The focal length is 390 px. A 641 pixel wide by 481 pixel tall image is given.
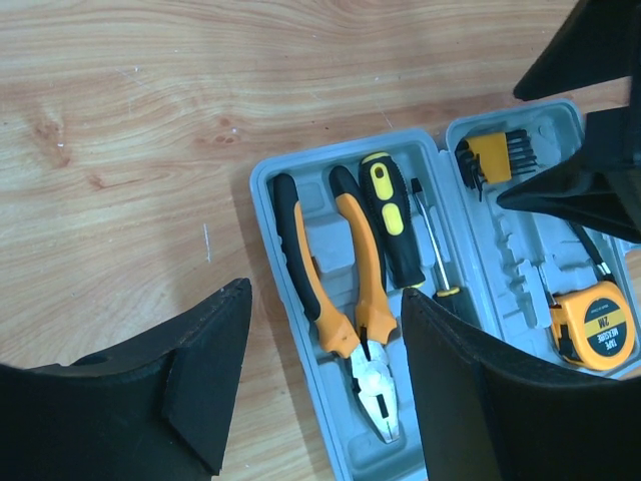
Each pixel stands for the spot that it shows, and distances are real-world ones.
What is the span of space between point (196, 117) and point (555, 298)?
10.37 inches

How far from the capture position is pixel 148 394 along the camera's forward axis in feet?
0.216

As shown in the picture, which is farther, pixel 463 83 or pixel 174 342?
pixel 463 83

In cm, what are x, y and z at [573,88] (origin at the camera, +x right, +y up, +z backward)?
(15.0, 9.4, -23.5)

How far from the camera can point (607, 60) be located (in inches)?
8.21

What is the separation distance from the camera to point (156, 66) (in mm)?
225

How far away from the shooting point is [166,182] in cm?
22.1

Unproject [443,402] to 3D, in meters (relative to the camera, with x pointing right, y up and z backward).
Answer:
(0.028, -0.038, -0.093)

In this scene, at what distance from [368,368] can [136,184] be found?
165 millimetres

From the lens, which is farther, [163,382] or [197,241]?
[197,241]

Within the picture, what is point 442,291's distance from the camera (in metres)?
0.247

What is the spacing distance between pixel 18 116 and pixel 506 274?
306 mm

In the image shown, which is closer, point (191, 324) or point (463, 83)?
point (191, 324)

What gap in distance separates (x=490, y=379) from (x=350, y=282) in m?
0.172

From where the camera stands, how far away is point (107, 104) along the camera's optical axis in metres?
0.215

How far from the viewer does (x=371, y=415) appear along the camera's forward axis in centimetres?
21.8

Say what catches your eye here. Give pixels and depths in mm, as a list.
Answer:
- slim screwdriver [448,298]: 240 mm
- pliers [371,291]: 227 mm
- yellow-and-black screwdriver [390,224]: 231 mm

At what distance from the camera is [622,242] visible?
284mm
